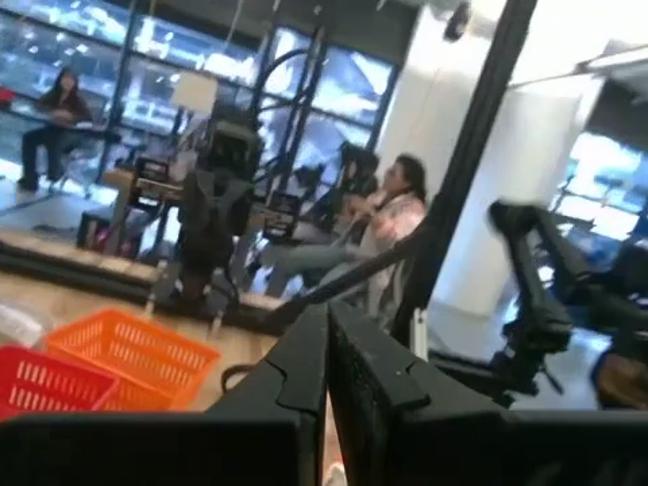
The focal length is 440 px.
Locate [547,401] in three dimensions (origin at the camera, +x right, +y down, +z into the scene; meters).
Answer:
(0.402, 0.288, 0.818)

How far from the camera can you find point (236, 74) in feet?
12.23

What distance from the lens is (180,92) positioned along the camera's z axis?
2.50 metres

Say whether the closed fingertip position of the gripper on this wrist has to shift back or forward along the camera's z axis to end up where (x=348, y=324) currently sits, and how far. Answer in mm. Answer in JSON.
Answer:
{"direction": "back", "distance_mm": 19}

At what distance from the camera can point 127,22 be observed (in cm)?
357.7

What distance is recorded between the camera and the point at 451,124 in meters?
3.88

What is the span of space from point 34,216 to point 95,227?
137.9 cm

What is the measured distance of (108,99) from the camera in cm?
364.1

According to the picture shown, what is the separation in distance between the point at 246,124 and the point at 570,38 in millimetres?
3584

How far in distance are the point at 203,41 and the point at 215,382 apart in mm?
3787

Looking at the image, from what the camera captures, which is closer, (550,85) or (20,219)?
(20,219)

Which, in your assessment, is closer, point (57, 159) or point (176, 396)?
point (176, 396)

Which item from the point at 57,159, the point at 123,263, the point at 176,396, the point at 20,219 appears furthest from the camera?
the point at 57,159

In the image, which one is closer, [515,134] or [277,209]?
[277,209]

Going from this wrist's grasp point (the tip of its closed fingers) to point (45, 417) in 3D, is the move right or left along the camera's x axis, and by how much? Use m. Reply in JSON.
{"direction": "left", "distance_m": 0.023}

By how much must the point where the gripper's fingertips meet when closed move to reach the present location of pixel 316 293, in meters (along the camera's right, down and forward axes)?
(-0.015, 0.062, 0.603)

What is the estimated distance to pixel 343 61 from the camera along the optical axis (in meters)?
3.67

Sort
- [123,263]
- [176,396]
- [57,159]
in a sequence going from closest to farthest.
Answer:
[176,396]
[123,263]
[57,159]

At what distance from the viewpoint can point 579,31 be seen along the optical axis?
3.25 meters

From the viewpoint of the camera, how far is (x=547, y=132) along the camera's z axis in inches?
146.78

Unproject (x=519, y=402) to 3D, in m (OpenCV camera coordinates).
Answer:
(0.351, 0.290, 0.814)

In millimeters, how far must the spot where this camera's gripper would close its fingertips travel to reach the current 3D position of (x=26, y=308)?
512

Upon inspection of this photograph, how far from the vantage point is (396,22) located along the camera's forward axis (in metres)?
3.74

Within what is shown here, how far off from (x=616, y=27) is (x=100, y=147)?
394.9cm

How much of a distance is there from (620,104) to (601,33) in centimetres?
77.9

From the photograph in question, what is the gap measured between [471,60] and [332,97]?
122.1 cm

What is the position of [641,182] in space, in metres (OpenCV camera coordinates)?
(2.630, -0.498, 3.832)
